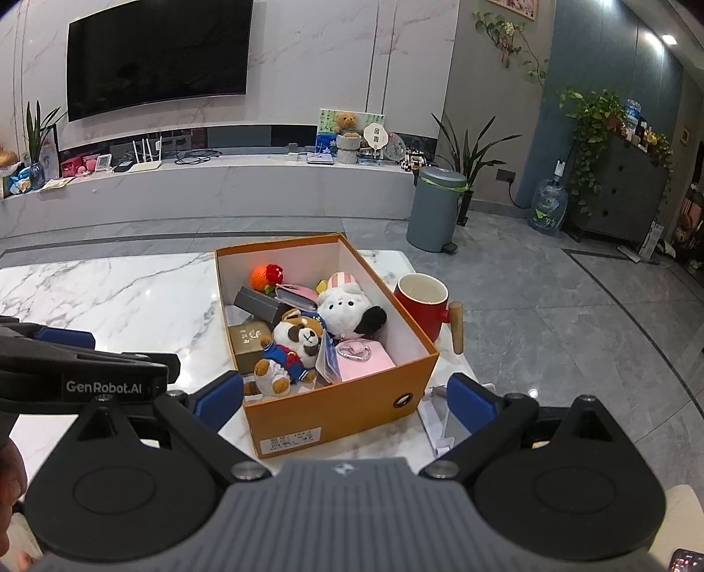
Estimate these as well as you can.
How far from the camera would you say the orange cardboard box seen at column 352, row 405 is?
~34.1 cm
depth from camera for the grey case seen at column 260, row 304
~46.6 cm
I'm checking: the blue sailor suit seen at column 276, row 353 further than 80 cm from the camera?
no
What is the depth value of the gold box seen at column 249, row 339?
~43.2 cm
